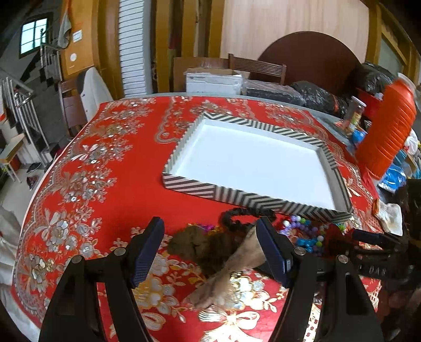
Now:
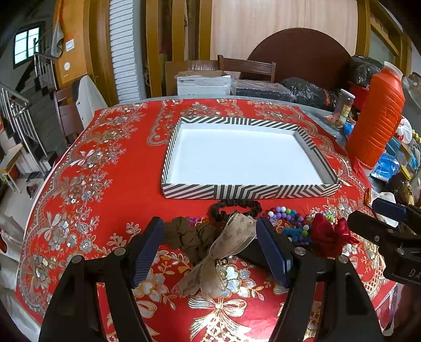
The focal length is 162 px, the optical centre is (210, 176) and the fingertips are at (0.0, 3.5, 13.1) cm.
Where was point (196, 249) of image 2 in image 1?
[210, 260]
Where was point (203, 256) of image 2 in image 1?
[217, 268]
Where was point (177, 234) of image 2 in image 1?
[190, 244]
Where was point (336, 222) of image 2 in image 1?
[346, 232]
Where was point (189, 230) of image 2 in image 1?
[203, 241]
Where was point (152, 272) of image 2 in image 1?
[160, 282]
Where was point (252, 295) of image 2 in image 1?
[265, 307]
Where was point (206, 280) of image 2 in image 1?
[219, 293]
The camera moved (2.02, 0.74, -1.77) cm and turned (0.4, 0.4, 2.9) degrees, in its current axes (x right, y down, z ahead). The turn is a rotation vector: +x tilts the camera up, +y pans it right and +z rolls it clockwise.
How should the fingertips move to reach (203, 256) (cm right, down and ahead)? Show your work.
In image 1: (217, 268)
Lens distortion: too large to triangulate
Depth: about 17.1 cm
Right of the camera: about -0.9 cm
Down from the camera: about 9.2 cm
From the fingertips = (right, down, depth) - fingertips = (-0.9, 9.2, 17.1) - (0.0, 3.5, 13.1) = (-0.9, 5.7, 4.0) cm
Would the fingertips close on that exact spot? no
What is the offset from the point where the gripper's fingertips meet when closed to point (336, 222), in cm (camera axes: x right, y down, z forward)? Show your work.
In image 1: (346, 232)
Lens distortion: too large to triangulate
Depth: about 21.3 cm
Right of the camera: about 22.0 cm
Down from the camera: about 8.0 cm
From the fingertips = (right, down, depth) - fingertips = (22.0, 8.0, 21.3) - (0.0, 3.5, 13.1) = (22.0, 4.5, 8.2) cm
Would the fingertips close on that exact spot? no
